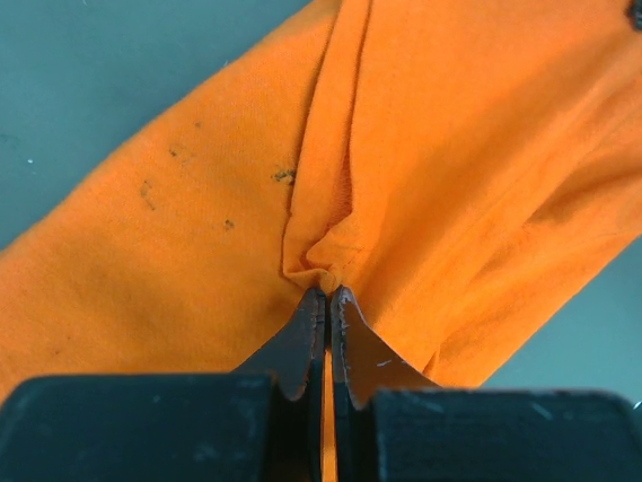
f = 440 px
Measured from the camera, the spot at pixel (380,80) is fifteen centimetres away.
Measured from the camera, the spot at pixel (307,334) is ten centimetres away.
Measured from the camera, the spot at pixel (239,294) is fifteen centimetres away.
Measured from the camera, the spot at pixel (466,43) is sixteen centimetres away.
